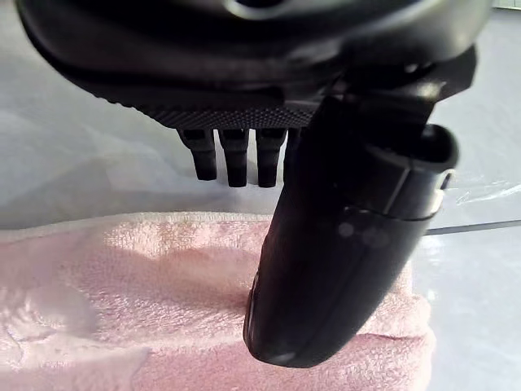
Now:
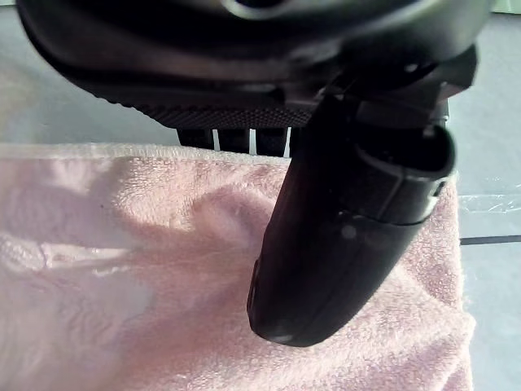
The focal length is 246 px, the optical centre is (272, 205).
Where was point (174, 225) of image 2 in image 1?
[142, 251]
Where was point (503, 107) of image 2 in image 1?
[465, 103]
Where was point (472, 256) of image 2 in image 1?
[432, 246]
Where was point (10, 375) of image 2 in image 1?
out of view
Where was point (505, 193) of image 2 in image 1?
[462, 187]
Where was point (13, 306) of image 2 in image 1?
out of view
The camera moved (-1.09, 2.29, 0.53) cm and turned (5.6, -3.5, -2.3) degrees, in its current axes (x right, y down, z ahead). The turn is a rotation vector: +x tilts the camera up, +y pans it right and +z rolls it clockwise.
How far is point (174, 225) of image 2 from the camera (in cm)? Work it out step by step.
Match in image 1: (142, 251)
Lens distortion: small
With the camera's turn undone = (142, 251) rotated by (-5.6, 3.5, 2.3) degrees = (156, 270)
Disparity in y = 270 - 225 = 45 px
Pixels from centre = 270 - 205 = 65 px
Depth = (focal length × move down - pixels from centre × move ahead) / disparity = (246 × 2.29 - 65 × 0.53) / 45 = (563.34 - 34.45) / 45 = 528.89 / 45 = 11.8 cm
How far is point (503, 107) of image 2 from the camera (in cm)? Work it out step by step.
Match in image 1: (465, 103)
Lens distortion: small
With the camera's turn undone = (465, 103) rotated by (-5.6, 3.5, 2.3) degrees = (487, 134)
Disparity in y = 134 - 107 = 27 px
Pixels from centre = 134 - 205 = -71 px
Depth = (focal length × move down - pixels from centre × move ahead) / disparity = (246 × 2.29 - (-71) × 0.53) / 27 = (563.34 - (-37.63)) / 27 = 600.97 / 27 = 22.3 cm
